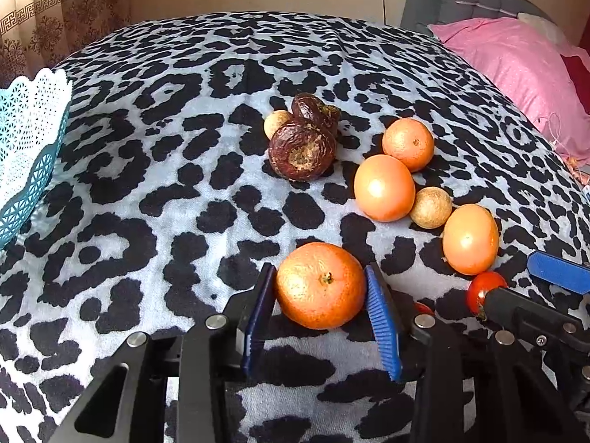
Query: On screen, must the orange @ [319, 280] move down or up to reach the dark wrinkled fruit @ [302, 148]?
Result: Up
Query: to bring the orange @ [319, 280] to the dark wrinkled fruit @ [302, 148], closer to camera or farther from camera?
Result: Farther
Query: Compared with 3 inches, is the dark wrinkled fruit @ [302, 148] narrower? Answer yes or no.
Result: Yes
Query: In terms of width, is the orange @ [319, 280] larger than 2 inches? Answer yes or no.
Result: No
